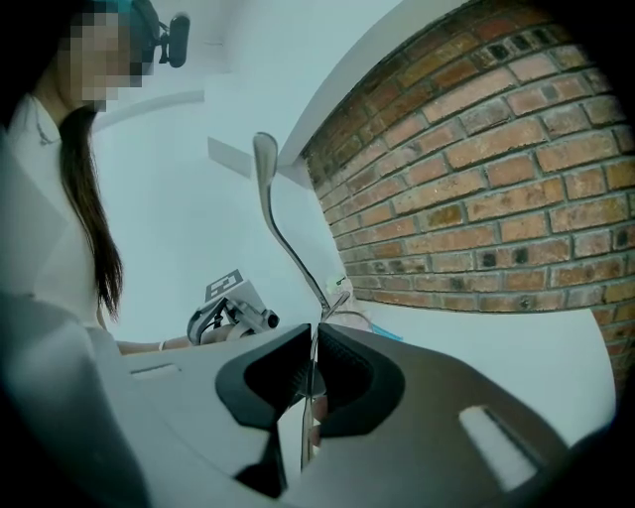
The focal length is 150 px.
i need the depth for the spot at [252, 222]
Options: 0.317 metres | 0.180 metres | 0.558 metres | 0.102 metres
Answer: 0.558 metres
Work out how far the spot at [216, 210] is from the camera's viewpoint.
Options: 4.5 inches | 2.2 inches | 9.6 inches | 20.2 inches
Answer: 20.2 inches
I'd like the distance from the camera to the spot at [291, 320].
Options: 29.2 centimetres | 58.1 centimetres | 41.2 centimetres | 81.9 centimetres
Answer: 58.1 centimetres
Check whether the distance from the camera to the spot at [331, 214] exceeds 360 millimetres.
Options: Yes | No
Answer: Yes
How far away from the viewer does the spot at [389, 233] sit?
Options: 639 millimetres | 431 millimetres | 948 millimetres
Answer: 431 millimetres
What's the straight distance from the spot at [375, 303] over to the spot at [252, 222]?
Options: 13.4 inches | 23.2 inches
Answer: 23.2 inches
